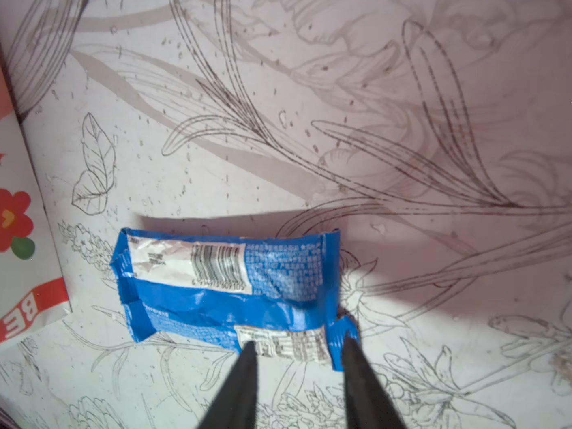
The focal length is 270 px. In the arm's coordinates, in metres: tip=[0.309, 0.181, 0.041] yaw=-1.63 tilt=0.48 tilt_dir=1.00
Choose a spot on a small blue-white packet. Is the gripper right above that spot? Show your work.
Small blue-white packet: at (226, 291)
Going straight down, the gripper lands at: (311, 328)
Gap right in the image ≈ -0.039 m
Gap up in the image ≈ 0.007 m
Image right, in the arm's axes = (cos(yaw), sin(yaw)) = (cos(-1.63), sin(-1.63)) = (-0.059, -0.998)
Image up, in the arm's axes = (-sin(yaw), cos(yaw)) = (0.998, -0.059)
Move = gap right × image right + gap up × image up = -0.039 × (-0.059, -0.998) + 0.007 × (0.998, -0.059) = (0.009, 0.039) m
Goal = tip + move = (0.309, 0.181) + (0.009, 0.039) = (0.318, 0.220) m
Length of the move = √(0.009² + 0.039²) = 0.040 m
Lined up (within 0.02 m)? 0.040 ≥ 0.02, so no
